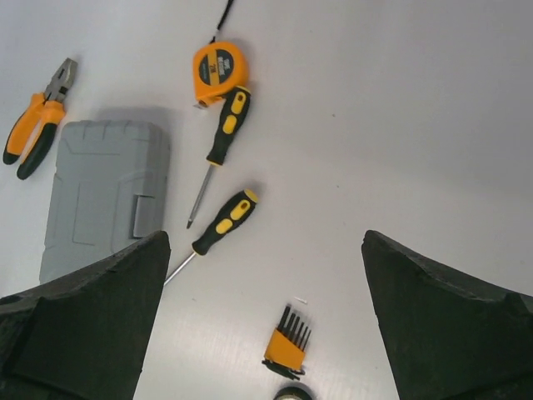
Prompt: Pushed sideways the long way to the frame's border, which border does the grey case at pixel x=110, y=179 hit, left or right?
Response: Right

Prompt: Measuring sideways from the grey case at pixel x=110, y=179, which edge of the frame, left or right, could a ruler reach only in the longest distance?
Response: Right

